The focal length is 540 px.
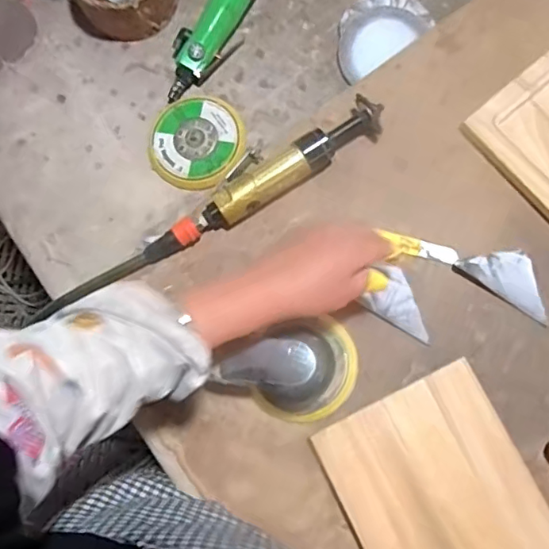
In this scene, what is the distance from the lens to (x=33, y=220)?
0.635 m

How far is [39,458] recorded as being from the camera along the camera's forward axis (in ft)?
1.146

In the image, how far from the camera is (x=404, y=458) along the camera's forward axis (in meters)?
0.534

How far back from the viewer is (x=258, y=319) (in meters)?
0.441

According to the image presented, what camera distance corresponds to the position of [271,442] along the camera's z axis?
567 mm

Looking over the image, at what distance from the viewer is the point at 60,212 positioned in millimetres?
635

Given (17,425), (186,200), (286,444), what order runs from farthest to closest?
(186,200) > (286,444) > (17,425)

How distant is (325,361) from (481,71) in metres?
0.396

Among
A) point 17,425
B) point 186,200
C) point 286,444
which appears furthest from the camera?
point 186,200

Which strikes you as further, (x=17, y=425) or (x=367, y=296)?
(x=367, y=296)

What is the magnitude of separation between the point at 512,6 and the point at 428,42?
11.0 cm

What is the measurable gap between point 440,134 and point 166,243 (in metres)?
0.335

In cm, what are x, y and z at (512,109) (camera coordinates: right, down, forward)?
(26.9, -18.7, 60.0)

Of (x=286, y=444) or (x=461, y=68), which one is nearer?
(x=286, y=444)

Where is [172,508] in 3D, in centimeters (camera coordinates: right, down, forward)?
(-8.8, 20.5, 48.0)

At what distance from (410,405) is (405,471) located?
6.3 centimetres

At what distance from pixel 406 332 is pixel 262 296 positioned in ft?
0.679

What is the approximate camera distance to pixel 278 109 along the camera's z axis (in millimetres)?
641

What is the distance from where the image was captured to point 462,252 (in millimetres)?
591

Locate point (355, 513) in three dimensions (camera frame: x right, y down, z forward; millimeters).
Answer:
(81, 236, 535)

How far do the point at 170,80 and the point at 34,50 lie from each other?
0.176 meters

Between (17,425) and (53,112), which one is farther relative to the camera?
(53,112)

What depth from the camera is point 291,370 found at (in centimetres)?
49.5
